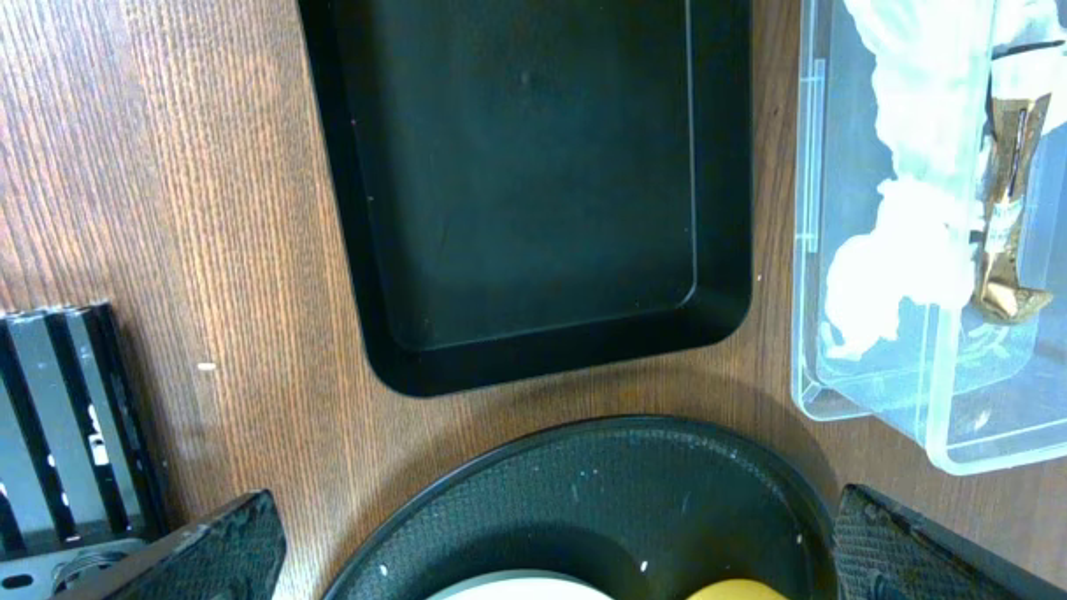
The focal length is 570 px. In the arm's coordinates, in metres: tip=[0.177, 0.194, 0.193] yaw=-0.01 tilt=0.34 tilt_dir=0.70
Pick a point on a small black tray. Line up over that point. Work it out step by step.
Small black tray: at (536, 121)
Where the gripper would land: (455, 291)
Error right in the picture ≈ 0.042 m
Error up in the picture ≈ 0.083 m
Picture right, in the arm's axes = (cos(yaw), sin(yaw)) = (cos(-0.01), sin(-0.01)) = (1.000, -0.010)
Picture up, in the arm's axes = (-sin(yaw), cos(yaw)) = (0.010, 1.000)
Move = error right × picture right + error up × picture up = 0.042 × (1.000, -0.010) + 0.083 × (0.010, 1.000) = (0.043, 0.083) m
Goal = tip + move = (0.177, 0.194) + (0.043, 0.083) = (0.220, 0.277) m
Distance to move = √(0.043² + 0.083²) = 0.093 m
Lined up before moving (within 0.02 m)? 0.093 ≥ 0.02, so no
